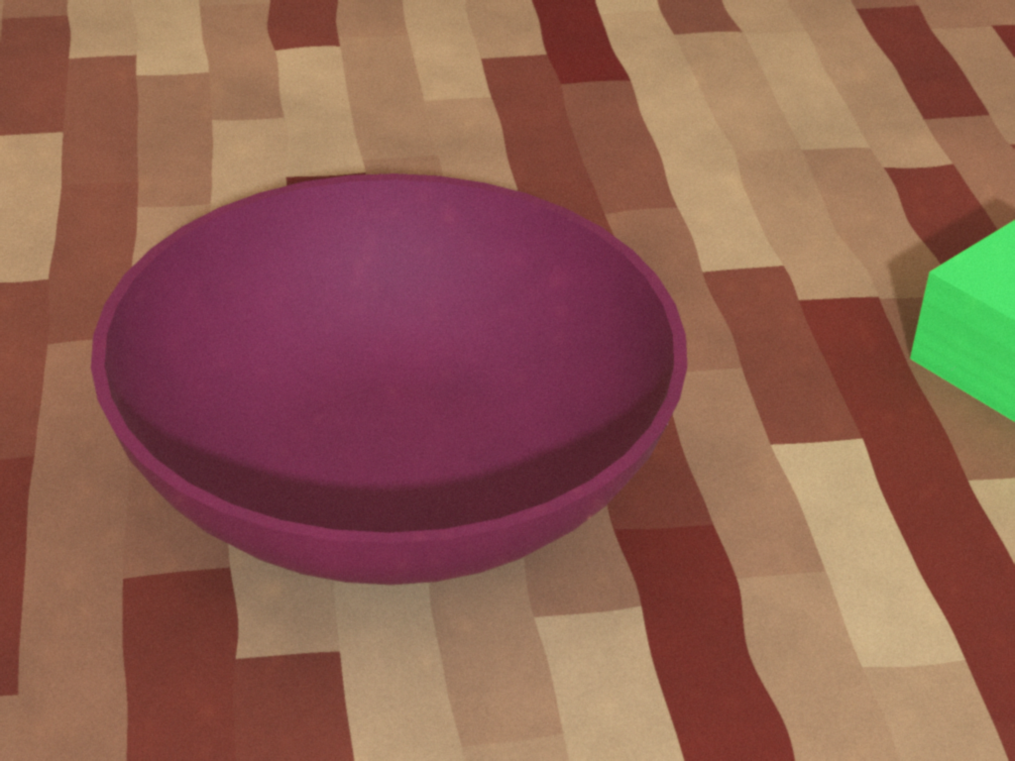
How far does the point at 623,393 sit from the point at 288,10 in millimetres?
247

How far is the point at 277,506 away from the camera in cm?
41.8

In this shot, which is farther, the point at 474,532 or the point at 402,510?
the point at 402,510

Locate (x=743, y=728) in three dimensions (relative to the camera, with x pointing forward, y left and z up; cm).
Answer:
(37.7, -4.9, -7.3)

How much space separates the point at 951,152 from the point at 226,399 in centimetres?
24.8

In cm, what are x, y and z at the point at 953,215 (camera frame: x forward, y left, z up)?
(52.9, -13.1, 4.8)

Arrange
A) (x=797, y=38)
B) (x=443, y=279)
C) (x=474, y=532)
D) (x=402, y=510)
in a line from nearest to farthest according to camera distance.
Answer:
(x=474, y=532), (x=402, y=510), (x=443, y=279), (x=797, y=38)

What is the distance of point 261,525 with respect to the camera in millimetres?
361

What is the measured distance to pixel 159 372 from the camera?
0.427 meters

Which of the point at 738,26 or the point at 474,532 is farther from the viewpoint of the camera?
the point at 738,26

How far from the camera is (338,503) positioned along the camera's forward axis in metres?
0.420

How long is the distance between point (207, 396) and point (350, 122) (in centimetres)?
15.0

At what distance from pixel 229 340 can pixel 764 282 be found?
0.151 m

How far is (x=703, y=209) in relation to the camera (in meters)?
0.527

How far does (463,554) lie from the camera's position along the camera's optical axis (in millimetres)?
366

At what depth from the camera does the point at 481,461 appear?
43.3cm

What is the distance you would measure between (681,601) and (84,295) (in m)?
0.187

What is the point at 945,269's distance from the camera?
1.506ft

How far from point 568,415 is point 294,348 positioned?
7.3 centimetres

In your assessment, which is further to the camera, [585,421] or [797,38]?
[797,38]

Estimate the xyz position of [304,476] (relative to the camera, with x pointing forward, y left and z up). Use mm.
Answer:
(427, 48, -23)

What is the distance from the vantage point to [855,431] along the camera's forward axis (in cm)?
45.2

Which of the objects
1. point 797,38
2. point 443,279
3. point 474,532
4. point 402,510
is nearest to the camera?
point 474,532
